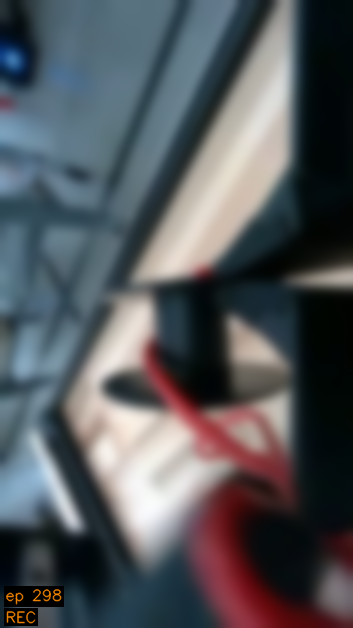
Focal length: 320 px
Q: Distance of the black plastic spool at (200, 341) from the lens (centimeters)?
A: 11.6 cm.
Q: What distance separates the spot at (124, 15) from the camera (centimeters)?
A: 146.7 cm.
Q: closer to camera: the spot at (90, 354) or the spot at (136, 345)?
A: The spot at (136, 345).
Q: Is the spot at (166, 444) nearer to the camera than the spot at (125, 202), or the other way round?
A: The spot at (166, 444).
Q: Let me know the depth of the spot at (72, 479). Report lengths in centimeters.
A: 54.5 cm.
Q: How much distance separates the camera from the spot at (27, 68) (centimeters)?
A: 211.5 cm.
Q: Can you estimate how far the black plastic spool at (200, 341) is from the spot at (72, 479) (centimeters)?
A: 54.1 cm.
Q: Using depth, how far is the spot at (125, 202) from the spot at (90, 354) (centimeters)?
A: 130.9 cm.
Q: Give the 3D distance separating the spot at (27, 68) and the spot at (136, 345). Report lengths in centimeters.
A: 259.2 cm.
